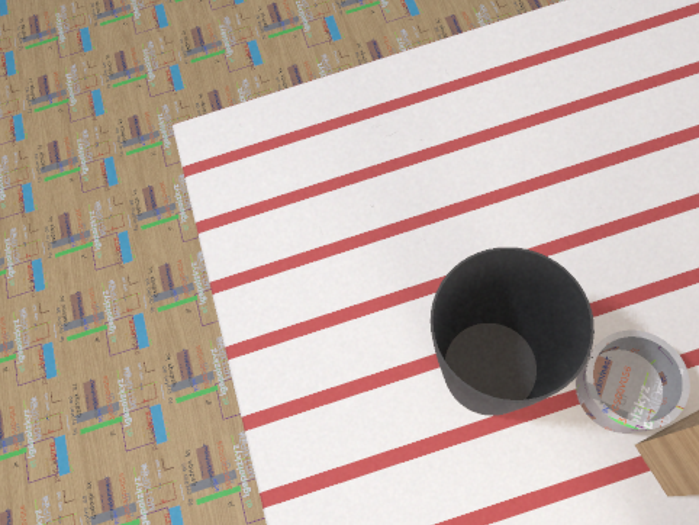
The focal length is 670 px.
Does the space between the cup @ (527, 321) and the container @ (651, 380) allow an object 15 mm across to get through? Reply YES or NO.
YES
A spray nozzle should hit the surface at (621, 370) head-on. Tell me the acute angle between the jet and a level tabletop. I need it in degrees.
90
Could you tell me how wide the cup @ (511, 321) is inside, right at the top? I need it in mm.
92
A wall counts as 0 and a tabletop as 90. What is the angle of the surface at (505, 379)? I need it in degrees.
90
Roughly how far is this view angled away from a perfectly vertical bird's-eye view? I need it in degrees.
21
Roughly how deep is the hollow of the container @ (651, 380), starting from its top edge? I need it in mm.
37
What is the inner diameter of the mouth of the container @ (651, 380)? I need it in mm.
60
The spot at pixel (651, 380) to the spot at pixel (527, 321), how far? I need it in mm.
106
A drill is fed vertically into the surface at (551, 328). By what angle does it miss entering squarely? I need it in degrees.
85
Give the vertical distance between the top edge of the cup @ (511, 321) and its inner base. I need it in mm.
134
